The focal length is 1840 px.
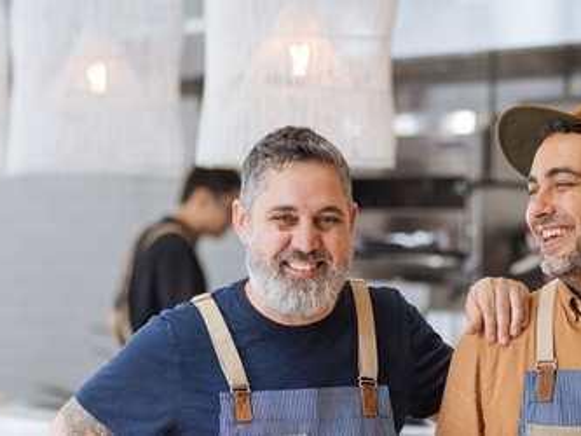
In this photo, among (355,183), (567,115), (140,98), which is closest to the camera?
(567,115)

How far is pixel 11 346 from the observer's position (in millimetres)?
8345

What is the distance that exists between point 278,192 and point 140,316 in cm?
275

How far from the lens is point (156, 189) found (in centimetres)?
875

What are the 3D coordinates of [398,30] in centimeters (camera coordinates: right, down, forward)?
(36, -62, 608)

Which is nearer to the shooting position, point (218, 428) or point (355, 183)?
point (218, 428)

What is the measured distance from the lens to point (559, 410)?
2.74 metres

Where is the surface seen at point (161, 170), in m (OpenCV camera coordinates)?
(-0.32, -0.12, 4.60)

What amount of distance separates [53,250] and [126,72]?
4041 millimetres

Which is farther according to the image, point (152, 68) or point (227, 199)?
point (227, 199)

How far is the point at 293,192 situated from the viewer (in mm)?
2885

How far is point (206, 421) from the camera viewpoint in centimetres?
294

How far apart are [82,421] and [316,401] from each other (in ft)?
1.32

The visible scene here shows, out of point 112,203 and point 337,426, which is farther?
point 112,203

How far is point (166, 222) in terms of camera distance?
5.66 metres

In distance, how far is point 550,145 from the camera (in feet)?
9.22

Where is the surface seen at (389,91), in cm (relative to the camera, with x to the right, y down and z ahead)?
(22, -28, 410)

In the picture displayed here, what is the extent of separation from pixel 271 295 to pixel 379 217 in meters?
4.45

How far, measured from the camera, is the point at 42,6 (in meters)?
4.53

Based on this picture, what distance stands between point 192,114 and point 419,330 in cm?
549

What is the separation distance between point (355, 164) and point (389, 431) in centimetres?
109

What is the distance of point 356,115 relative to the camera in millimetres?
3992

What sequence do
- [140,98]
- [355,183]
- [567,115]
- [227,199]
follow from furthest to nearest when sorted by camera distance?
[355,183], [227,199], [140,98], [567,115]
